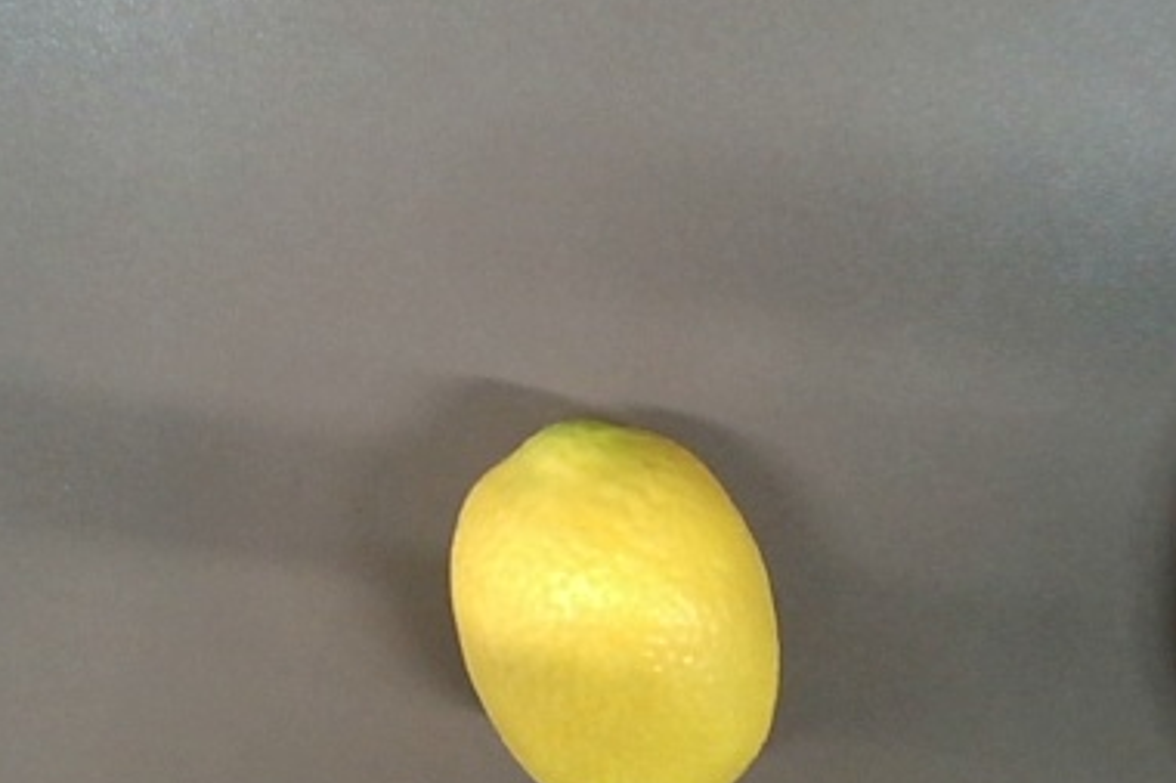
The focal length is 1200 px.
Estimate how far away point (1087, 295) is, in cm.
25.4
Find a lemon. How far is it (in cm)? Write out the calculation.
Pixel: (617, 617)
Endpoints: (461, 649), (768, 588)
Apparent size = √((768 - 461)² + (649 - 588)²) = 313 px
Real size ≈ 6.0 cm
Depth = focal length × real size / apparent size = 1200 × 6.0 / 313 = 23.0 cm
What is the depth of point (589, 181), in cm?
25.3
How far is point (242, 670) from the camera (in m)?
0.288
